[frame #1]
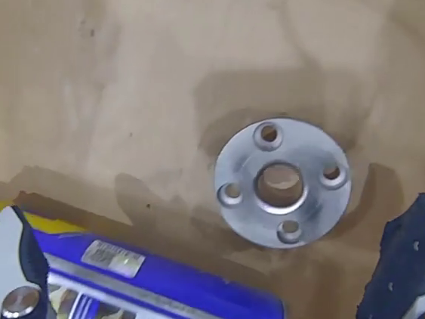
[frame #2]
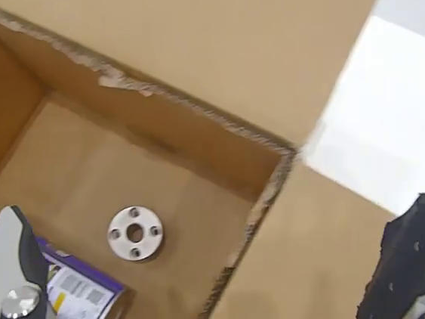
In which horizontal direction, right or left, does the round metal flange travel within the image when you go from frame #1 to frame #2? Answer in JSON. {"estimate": "left"}
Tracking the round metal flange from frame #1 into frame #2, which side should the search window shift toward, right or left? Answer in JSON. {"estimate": "left"}
